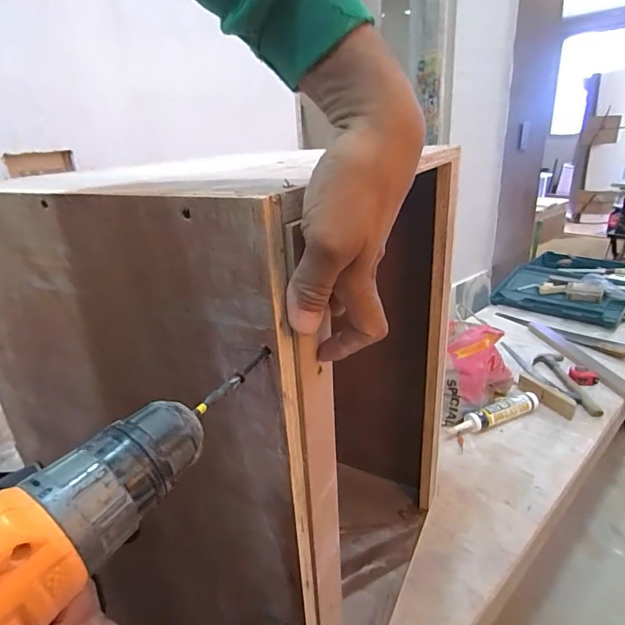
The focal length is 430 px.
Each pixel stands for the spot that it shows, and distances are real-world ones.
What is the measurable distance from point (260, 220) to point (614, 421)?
121.2 centimetres

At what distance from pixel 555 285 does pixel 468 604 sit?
132.6 cm

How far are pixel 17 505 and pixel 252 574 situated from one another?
0.293 meters

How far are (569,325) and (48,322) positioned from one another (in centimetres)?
159.6

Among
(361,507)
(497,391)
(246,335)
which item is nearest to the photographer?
(246,335)

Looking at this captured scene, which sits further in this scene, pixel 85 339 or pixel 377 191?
pixel 85 339

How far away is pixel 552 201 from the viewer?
90.88 inches

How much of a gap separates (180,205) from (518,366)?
1.250 m

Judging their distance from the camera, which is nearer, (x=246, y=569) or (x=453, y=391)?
(x=246, y=569)

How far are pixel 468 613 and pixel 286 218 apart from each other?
73.4 centimetres

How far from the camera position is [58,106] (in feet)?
2.832

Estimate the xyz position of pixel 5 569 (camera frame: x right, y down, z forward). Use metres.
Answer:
(-0.103, 0.086, 0.145)

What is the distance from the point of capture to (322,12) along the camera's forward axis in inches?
8.75

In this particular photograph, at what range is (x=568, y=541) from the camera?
1325 mm

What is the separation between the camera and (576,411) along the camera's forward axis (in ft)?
3.578

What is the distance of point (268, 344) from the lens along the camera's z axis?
276mm

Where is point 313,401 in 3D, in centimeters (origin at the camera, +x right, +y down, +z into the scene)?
(0.1, 6.6, 32.2)

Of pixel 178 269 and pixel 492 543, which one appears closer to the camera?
pixel 178 269

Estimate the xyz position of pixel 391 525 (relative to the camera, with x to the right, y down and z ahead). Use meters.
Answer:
(0.153, 0.412, 0.836)

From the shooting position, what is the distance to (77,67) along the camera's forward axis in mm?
846

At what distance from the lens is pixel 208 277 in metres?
0.279

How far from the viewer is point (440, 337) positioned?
2.407ft

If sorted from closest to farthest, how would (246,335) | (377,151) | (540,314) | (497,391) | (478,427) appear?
(377,151)
(246,335)
(478,427)
(497,391)
(540,314)
